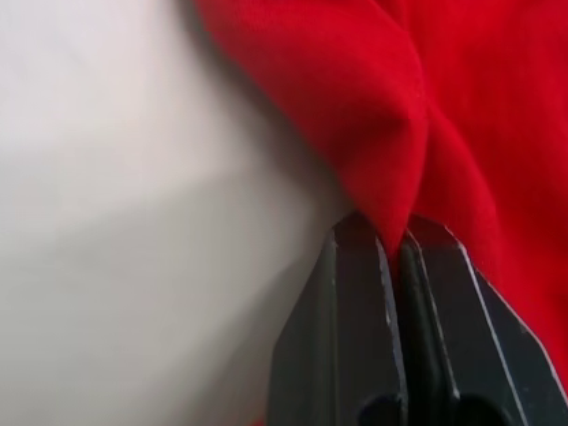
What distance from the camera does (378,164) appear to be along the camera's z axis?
8.6cm

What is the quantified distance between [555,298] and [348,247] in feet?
0.199

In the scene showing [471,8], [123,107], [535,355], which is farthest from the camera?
[471,8]

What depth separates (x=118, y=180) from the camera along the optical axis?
8.4cm

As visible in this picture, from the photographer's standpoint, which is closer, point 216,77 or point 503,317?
point 503,317

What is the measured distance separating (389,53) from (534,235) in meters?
0.051

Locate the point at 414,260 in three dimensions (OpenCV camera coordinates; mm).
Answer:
(18, 6, 72)

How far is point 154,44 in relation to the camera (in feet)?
0.288

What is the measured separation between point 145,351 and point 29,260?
0.069ft

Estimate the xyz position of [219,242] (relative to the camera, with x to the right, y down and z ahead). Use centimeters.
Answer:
(-1.0, 0.5, 8.9)

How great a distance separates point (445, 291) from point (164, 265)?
0.139 feet

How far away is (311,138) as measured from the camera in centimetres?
9.3

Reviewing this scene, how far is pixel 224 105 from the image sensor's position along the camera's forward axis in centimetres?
9.0

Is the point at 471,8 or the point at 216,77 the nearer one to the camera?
the point at 216,77

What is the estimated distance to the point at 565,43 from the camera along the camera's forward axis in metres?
0.129

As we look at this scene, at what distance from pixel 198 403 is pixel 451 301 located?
0.042m

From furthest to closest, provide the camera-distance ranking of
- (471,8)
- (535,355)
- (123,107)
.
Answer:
(471,8), (123,107), (535,355)

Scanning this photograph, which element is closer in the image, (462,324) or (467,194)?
(462,324)

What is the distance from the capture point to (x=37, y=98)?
0.261ft

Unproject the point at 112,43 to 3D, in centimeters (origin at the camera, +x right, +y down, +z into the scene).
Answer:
(-2.7, -2.7, 8.6)

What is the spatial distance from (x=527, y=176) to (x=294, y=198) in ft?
0.174

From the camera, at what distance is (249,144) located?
9.2 centimetres

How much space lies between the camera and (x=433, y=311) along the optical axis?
6.4 centimetres
